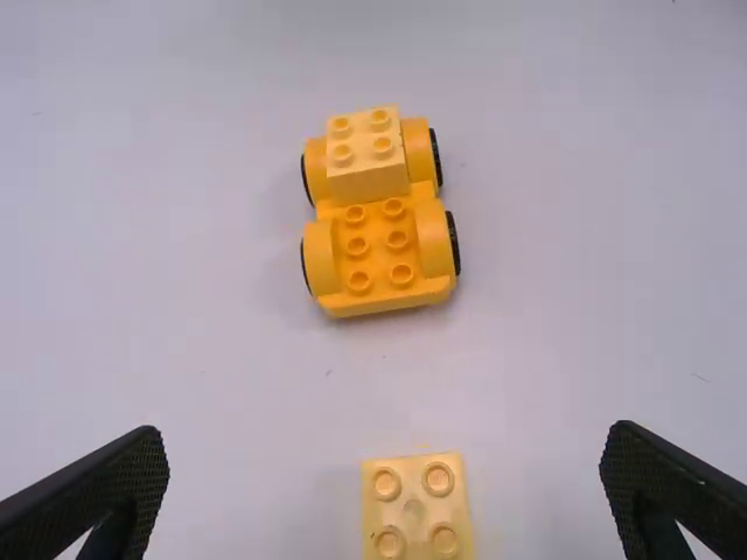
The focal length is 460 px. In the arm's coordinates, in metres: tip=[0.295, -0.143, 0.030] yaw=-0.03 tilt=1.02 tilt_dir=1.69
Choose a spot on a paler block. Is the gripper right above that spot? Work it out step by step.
Paler block: at (368, 175)
Spot straight below the gripper: (423, 482)
Offset right in the image ~ -0.014 m
Offset up in the image ~ 0.109 m
Image right, in the arm's axes = (cos(yaw), sin(yaw)) = (cos(-0.03), sin(-0.03)) = (1.000, -0.030)
Image up, in the arm's axes = (-sin(yaw), cos(yaw)) = (0.030, 1.000)
Move = offset right * image right + offset up * image up = -0.014 * (1.000, -0.030) + 0.109 * (0.030, 1.000) = (-0.011, 0.109) m
New position = tip + move = (0.295, -0.143) + (-0.011, 0.109) = (0.284, -0.034) m
Distance to move = sqrt((-0.011)**2 + 0.109**2) = 0.110 m
Lined up (within 0.02 m)? 0.110 >= 0.02, so no
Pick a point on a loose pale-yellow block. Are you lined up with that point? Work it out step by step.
Loose pale-yellow block: at (414, 509)
Spot straight below the gripper: (423, 482)
Offset right in the image ~ -0.004 m
Offset up in the image ~ -0.007 m
Image right, in the arm's axes = (cos(yaw), sin(yaw)) = (cos(-0.03), sin(-0.03)) = (1.000, -0.030)
Image up, in the arm's axes = (-sin(yaw), cos(yaw)) = (0.030, 1.000)
Move = offset right * image right + offset up * image up = -0.004 * (1.000, -0.030) + (-0.007) * (0.030, 1.000) = (-0.004, -0.007) m
New position = tip + move = (0.295, -0.143) + (-0.004, -0.007) = (0.291, -0.150) m
Distance to move = sqrt((-0.004)**2 + (-0.007)**2) = 0.008 m
Lined up (within 0.02 m)? 0.008 < 0.02, so yes
